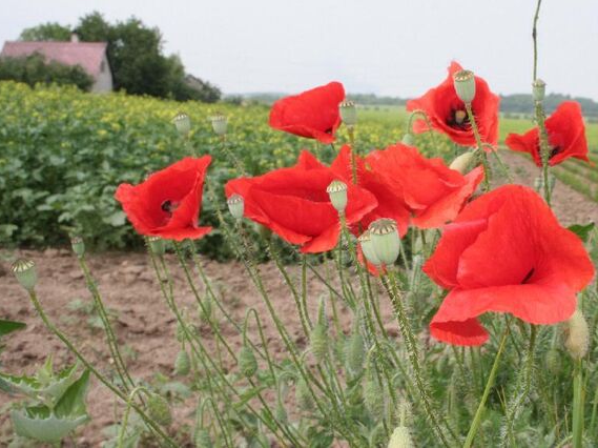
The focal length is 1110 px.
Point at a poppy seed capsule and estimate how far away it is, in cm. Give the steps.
Pixel: (385, 240)
Opposite edges: (382, 219), (389, 264)
Span in the image = √((389 - 382)² + (264 - 219)²) = 46 px
True span ≈ 1.9 cm
Depth = focal length · true span / span in the image = 1110 · 1.9 / 46 = 45.8 cm
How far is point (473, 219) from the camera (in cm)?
48.1
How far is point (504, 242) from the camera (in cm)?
46.8
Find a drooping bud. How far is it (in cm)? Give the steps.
Pixel: (576, 336)
Opposite edges: (576, 309), (576, 359)
Span in the image = 359 - 309 = 50 px
True span ≈ 2.1 cm
Depth = focal length · true span / span in the image = 1110 · 2.1 / 50 = 46.6 cm
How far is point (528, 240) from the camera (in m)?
0.478
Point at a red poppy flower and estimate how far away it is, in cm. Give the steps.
Pixel: (504, 265)
Opposite edges: (431, 322), (570, 231)
Span in the image = √((570 - 431)² + (322 - 231)²) = 166 px
True span ≈ 7.0 cm
Depth = focal length · true span / span in the image = 1110 · 7.0 / 166 = 46.8 cm
